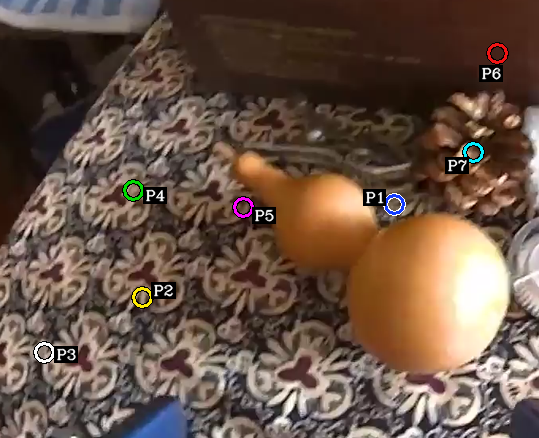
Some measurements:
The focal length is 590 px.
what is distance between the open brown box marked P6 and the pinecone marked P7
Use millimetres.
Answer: About 41 mm.
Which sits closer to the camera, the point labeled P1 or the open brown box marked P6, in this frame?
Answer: The open brown box marked P6.
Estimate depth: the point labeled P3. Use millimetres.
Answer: About 255 mm.
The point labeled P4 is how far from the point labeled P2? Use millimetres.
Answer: About 59 mm.
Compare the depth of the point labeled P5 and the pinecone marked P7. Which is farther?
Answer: The point labeled P5.
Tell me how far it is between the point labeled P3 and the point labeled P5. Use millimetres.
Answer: About 115 mm.
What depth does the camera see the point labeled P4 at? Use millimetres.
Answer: About 290 mm.
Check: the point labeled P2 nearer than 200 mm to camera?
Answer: Nope.
